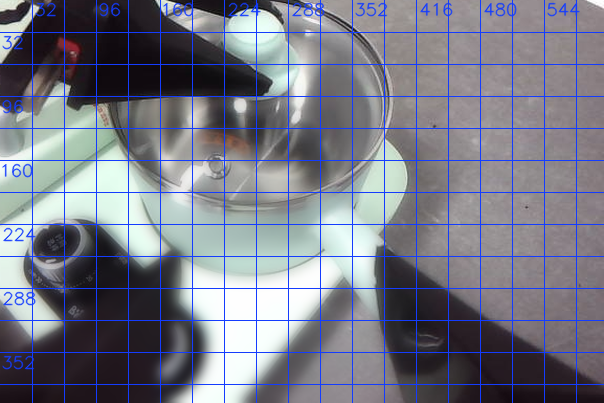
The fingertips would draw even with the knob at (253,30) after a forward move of 0.131 m.
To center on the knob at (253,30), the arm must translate left.
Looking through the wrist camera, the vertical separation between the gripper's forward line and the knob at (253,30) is 0.043 m up.
